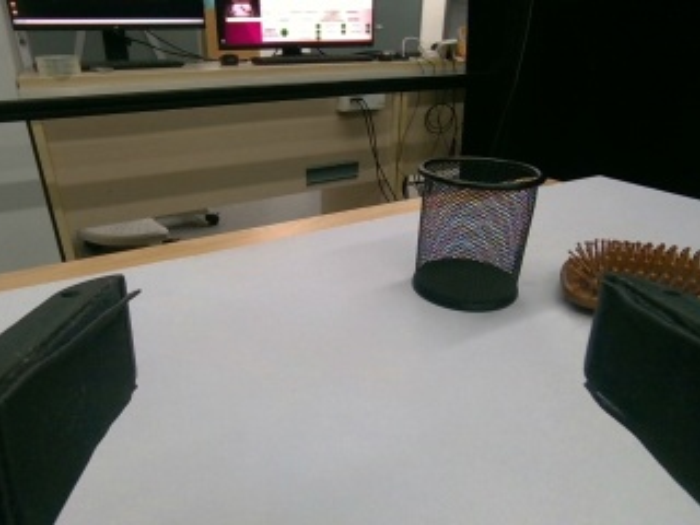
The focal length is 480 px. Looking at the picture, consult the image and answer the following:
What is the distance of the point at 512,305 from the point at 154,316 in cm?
27.5

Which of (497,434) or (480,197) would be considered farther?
(480,197)

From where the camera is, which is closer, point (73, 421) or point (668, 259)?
point (73, 421)

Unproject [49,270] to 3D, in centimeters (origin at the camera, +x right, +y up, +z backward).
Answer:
(-31.2, -0.8, -46.5)

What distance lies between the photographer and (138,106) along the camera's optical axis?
3.362ft

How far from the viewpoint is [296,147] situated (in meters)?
1.580

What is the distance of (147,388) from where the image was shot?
27.4cm

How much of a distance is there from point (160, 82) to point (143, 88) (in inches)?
2.10

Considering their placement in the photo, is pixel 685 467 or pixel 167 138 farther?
pixel 167 138

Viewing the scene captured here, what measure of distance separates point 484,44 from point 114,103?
42.88 inches

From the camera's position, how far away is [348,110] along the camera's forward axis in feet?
5.290

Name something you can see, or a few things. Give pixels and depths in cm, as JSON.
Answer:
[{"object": "bristles", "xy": [672, 270], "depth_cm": 38.2}, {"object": "cup", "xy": [475, 232], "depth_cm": 34.4}]

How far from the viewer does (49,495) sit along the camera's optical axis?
0.060 metres

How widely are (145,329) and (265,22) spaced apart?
5.380ft

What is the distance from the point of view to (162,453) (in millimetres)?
229

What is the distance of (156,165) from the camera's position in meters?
1.379

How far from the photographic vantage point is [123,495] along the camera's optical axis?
0.206 m

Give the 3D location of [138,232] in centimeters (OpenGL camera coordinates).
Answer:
(-85.9, 12.0, -185.8)
